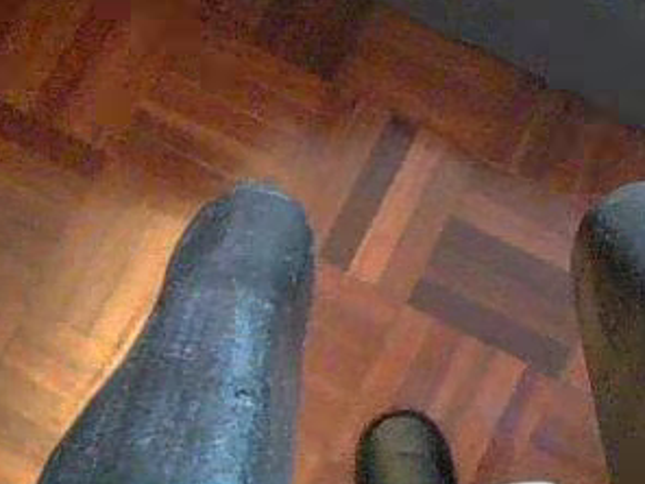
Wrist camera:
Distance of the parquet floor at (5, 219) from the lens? About 25.9 inches
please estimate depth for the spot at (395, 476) About 23.5 inches
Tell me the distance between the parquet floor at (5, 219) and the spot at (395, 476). About 13.3 inches
